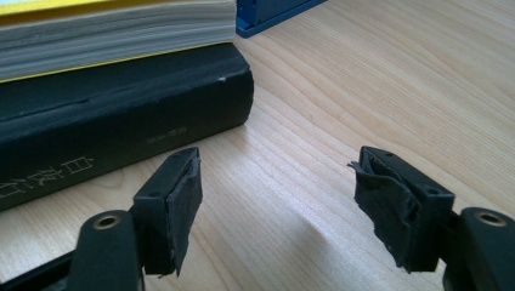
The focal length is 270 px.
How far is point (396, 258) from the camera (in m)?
0.07
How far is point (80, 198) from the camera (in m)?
0.12
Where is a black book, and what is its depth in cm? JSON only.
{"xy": [94, 118], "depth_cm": 10.0}
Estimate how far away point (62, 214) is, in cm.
11.2
